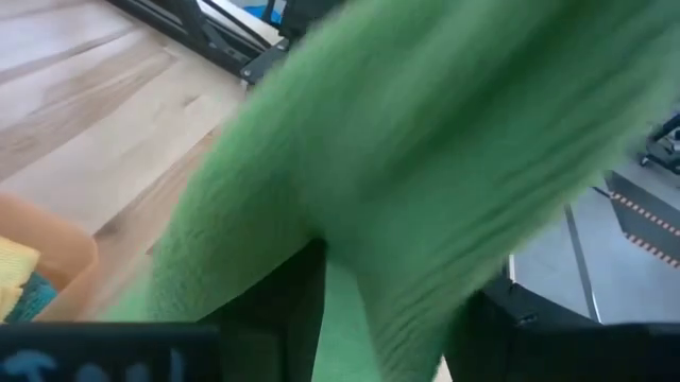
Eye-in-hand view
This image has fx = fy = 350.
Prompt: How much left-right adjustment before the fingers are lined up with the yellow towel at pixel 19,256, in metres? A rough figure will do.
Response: 0.22 metres to the left

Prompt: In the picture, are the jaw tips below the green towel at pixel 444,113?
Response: yes

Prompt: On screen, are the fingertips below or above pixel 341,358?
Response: above

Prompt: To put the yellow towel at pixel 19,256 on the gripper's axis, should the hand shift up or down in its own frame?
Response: down

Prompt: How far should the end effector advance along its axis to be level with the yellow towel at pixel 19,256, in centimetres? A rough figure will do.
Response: 9 centimetres

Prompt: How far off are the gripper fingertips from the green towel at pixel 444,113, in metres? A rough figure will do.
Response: 0.05 metres

